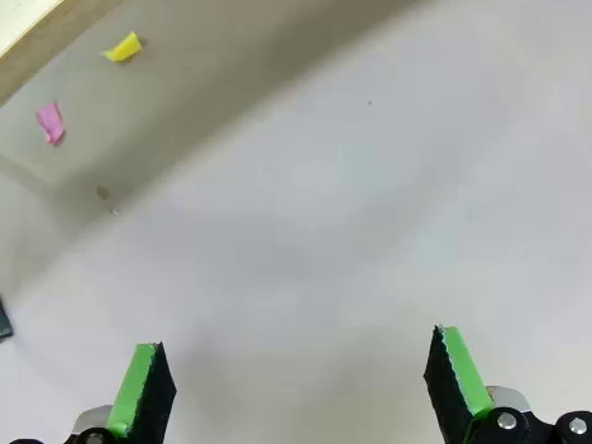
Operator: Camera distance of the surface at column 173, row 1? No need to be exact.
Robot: 10 inches or so.
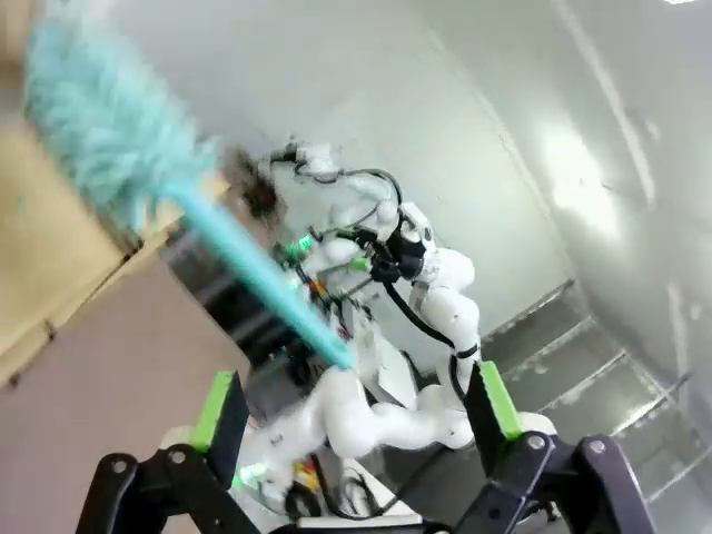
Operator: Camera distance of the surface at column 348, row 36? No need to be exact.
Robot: 121 inches or so.
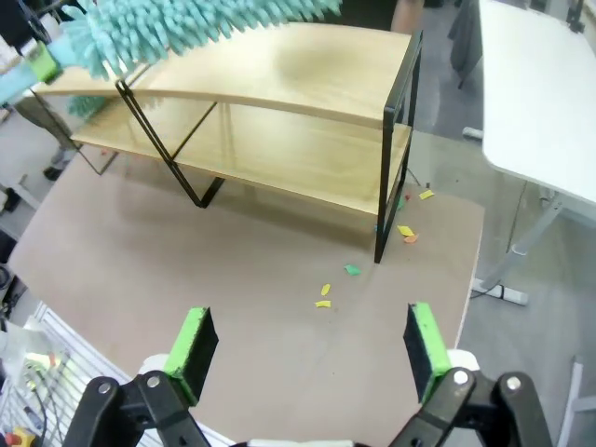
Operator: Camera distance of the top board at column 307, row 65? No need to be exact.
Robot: 16 inches or so.
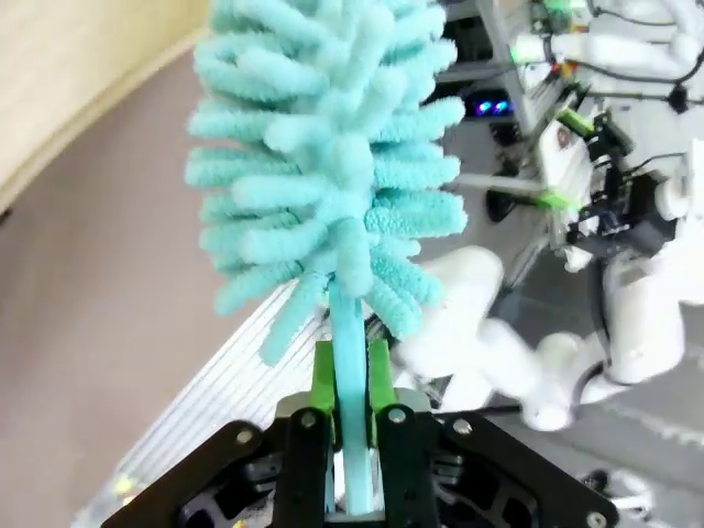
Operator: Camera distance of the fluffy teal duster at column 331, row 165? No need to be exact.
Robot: 4 inches or so.
